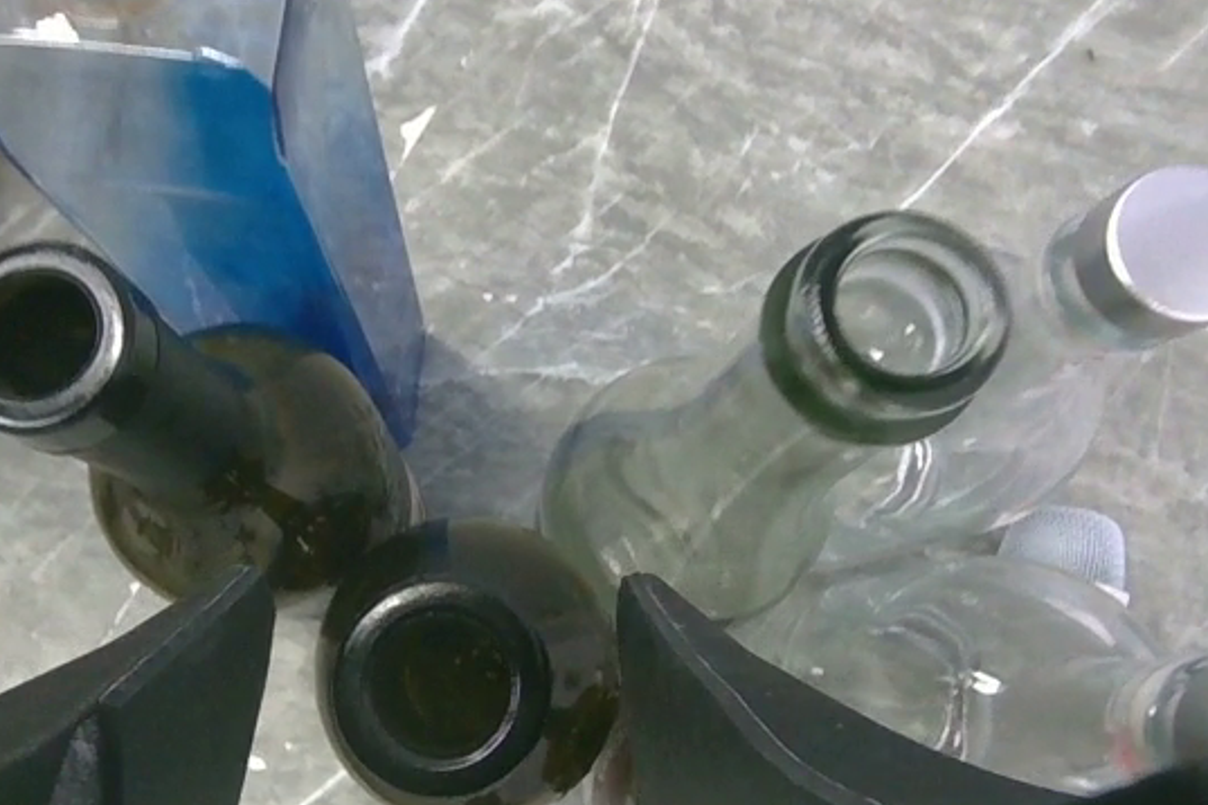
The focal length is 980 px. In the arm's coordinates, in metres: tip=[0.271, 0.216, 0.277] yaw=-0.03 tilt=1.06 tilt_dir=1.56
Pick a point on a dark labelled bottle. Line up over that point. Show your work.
Dark labelled bottle: pixel (466, 639)
Going straight down, the gripper lands at: (436, 588)
Offset right in the picture ≈ 0.005 m
Offset up in the picture ≈ -0.008 m
Picture right, in the arm's axes = (cos(yaw), sin(yaw)) = (cos(-0.03), sin(-0.03)) = (1.000, -0.030)
Picture up, in the arm's axes = (-sin(yaw), cos(yaw)) = (0.030, 1.000)
Move = offset right × picture right + offset up × picture up = 0.005 × (1.000, -0.030) + (-0.008) × (0.030, 1.000) = (0.005, -0.008) m
Goal = tip + move = (0.271, 0.216) + (0.005, -0.008) = (0.276, 0.208) m
Length of the move = √(0.005² + (-0.008)²) = 0.009 m
Lined up before moving (within 0.02 m)? 0.009 < 0.02, so yes
